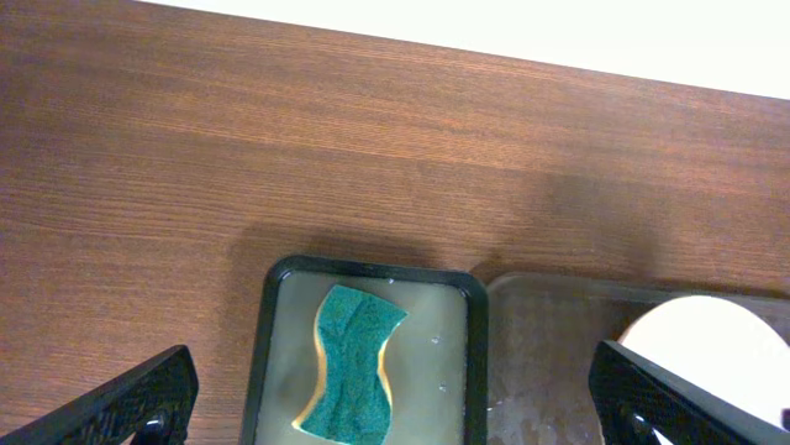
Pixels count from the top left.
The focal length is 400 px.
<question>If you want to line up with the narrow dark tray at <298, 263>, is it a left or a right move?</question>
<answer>Left!</answer>
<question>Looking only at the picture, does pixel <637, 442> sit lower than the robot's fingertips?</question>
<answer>Yes.</answer>
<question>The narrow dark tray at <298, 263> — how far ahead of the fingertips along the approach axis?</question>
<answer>Around 22.8 centimetres to go.</answer>
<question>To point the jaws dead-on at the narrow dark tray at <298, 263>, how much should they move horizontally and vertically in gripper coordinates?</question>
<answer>Shift 8.5 centimetres left and 11.4 centimetres down.</answer>
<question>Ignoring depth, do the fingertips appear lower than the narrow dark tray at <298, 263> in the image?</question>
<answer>Yes.</answer>
